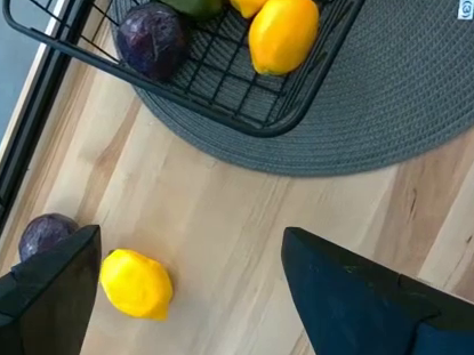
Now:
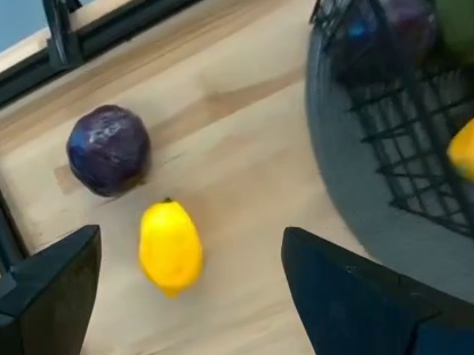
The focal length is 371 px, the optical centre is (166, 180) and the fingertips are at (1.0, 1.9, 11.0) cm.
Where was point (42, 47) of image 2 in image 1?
out of view
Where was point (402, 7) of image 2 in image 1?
[138, 21]
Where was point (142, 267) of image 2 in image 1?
[118, 311]
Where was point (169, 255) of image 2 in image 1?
[131, 289]
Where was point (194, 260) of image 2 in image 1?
[153, 279]
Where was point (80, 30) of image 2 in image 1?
out of view
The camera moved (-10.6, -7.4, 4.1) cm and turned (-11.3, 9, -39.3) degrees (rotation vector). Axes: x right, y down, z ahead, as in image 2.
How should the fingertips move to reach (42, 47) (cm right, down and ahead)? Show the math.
In image 1: out of view, so can't triangulate
Depth ≈ 30.6 cm
Right of the camera = (x - centre x) × depth / focal length = (42 - 166) × 30.6 / 371 = -10.2 cm
Down from the camera = (y - centre y) × depth / focal length = (47 - 180) × 30.6 / 371 = -11.0 cm
From the fingertips = (right, down, depth) - fingertips = (-10.2, -11.0, 30.6) - (1.0, 1.9, 11.0) = (-11.2, -12.9, 19.6) cm
Would the fingertips close on that exact spot? no
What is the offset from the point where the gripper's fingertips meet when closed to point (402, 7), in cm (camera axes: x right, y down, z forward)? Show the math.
In image 1: (138, 21)
Lens distortion: small
Without the rotation = (138, 21) rotated by (11.3, -9, 39.3) degrees = (223, -68)
Disparity in x = 223 - 402 = -179 px
Pixels from centre = 223 - 166 = 57 px
Depth = (focal length × move right - pixels from centre × move ahead) / disparity = (371 × (-10.6) - 57 × 4.1) / (-179) = (-3932.6 - 233.7) / (-179) = -4166.3 / (-179) = 23.3 cm
Right of the camera ≈ 15.1 cm
Down from the camera ≈ -11.0 cm
From the fingertips = (right, down, depth) - fingertips = (15.1, -11.0, 23.3) - (1.0, 1.9, 11.0) = (14.1, -12.9, 12.3) cm
Would the fingertips close on that exact spot? no
